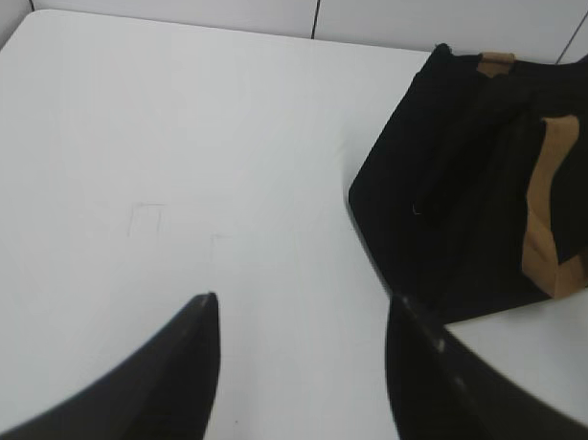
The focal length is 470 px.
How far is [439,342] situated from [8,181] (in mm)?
472

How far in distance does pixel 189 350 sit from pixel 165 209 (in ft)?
1.24

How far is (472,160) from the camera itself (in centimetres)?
32.0

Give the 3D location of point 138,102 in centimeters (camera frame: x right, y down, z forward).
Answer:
(-18.3, -13.8, 55.0)

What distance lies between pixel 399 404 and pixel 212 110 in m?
0.50

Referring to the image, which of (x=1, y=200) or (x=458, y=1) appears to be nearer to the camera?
(x=1, y=200)

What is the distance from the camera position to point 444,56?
33.4 cm

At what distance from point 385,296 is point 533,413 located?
351mm

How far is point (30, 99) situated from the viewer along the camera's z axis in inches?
21.00

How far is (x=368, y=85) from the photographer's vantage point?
635 millimetres

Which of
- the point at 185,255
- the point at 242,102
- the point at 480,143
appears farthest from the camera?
the point at 242,102

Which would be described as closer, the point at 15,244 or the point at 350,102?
the point at 15,244

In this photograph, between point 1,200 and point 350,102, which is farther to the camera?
point 350,102

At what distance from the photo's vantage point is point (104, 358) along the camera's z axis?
0.35 m

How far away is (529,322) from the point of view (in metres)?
0.41

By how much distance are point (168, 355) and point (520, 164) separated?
0.29 metres

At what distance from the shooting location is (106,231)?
0.43 metres

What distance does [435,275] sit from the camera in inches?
14.65

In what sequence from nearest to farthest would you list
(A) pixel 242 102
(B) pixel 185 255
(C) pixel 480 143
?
(C) pixel 480 143 < (B) pixel 185 255 < (A) pixel 242 102

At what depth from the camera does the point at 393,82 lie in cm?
64.5

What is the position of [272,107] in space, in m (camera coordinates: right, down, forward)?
(-0.027, -0.139, 0.576)

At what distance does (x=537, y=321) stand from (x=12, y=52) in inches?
26.26

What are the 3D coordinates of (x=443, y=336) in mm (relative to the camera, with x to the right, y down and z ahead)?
(30, 23, 96)
